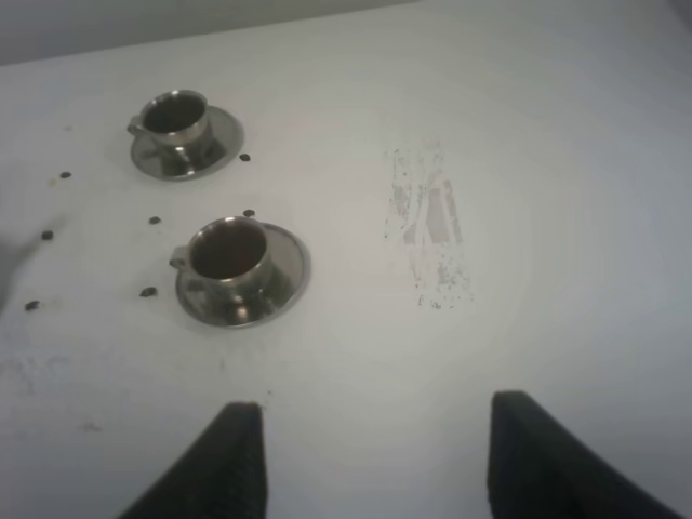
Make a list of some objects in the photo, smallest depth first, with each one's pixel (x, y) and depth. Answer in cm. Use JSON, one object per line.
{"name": "metal cup", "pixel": [229, 260], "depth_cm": 44.8}
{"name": "metal saucer", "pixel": [290, 258], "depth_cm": 47.2}
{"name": "metal cup", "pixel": [176, 121], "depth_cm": 55.4}
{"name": "metal saucer", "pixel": [227, 132], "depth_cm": 57.6}

